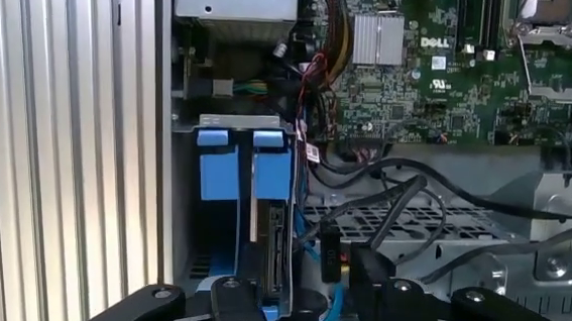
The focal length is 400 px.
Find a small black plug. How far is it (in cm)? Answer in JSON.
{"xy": [328, 246], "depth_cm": 17.3}
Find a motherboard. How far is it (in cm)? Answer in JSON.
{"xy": [437, 71], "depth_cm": 36.1}
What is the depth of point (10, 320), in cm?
37.2
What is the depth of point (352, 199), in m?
0.377
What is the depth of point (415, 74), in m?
0.352
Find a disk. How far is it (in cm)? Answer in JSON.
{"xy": [275, 244], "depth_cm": 23.4}
